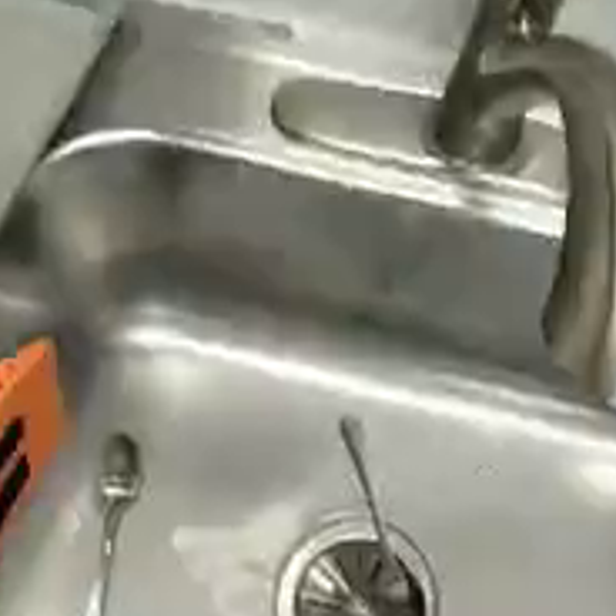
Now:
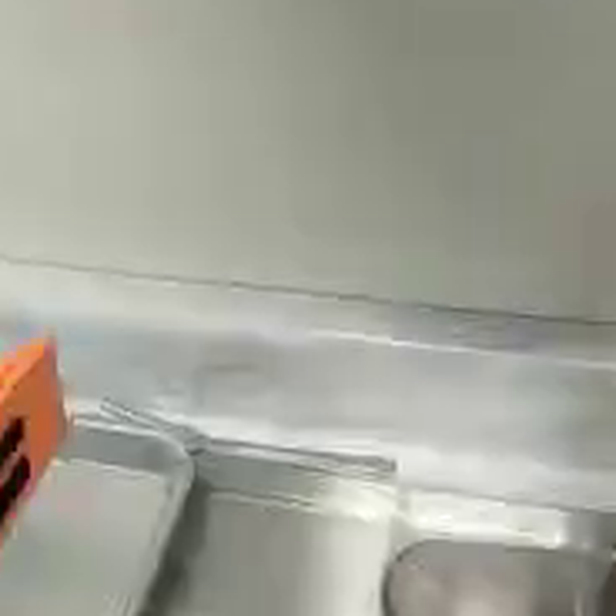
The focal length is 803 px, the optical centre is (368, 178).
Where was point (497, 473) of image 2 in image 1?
[369, 44]
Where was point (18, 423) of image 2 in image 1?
on the gripper
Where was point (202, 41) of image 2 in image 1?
out of view
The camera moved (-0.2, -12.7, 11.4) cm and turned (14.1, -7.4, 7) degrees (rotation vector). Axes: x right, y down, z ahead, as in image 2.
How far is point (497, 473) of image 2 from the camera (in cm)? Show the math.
In image 1: (369, 44)
Lens distortion: small
Without the rotation = (369, 44) rotated by (-14.1, 7.4, -7) degrees = (469, 237)
Disparity in y = 237 − 473 = -236 px
Pixels from centre = 237 − 178 = 59 px
Depth = (focal length × move down − pixels from centre × move ahead) / disparity = (803 × (-12.7) − 59 × 11.4) / (-236) = (-10198.1 − 672.6) / (-236) = -10870.7 / (-236) = 46.1 cm
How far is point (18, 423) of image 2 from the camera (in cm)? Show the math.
In image 1: it moves with the camera, so can't triangulate
Estimated depth ≈ 16.2 cm
